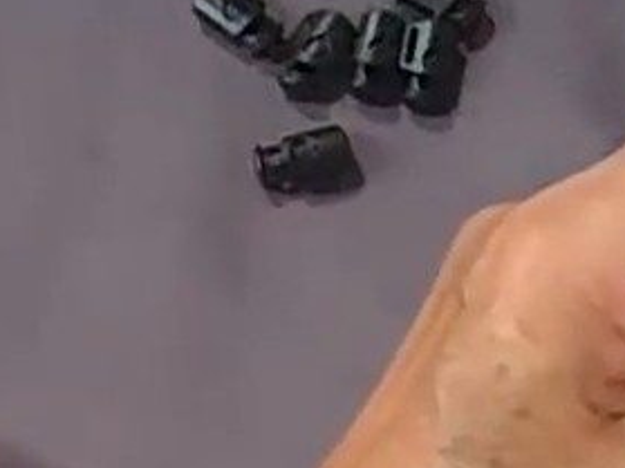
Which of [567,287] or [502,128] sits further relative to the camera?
[502,128]

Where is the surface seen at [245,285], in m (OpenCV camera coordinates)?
(-0.014, 0.011, 0.292)

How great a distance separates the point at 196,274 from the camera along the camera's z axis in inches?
11.57

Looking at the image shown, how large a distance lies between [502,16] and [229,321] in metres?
0.095

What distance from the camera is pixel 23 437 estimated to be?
0.287 metres

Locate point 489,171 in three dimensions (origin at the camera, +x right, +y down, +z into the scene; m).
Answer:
(0.039, -0.014, 0.300)

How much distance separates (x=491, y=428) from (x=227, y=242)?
0.099 m

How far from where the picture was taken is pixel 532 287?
0.708 ft

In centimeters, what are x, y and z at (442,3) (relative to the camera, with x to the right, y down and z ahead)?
(3.0, -5.2, 30.9)

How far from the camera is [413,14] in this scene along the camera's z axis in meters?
0.308

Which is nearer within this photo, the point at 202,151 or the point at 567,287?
the point at 567,287

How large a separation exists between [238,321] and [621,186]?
0.102m

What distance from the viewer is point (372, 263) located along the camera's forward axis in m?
0.292

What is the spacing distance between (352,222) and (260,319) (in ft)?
0.096

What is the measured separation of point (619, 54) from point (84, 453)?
150 millimetres

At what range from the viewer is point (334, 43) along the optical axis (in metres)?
0.306

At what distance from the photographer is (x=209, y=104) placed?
0.305m

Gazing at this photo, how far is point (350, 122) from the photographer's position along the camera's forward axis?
0.997ft

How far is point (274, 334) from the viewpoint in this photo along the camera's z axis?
11.35 inches

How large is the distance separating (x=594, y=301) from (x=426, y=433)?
0.113 feet
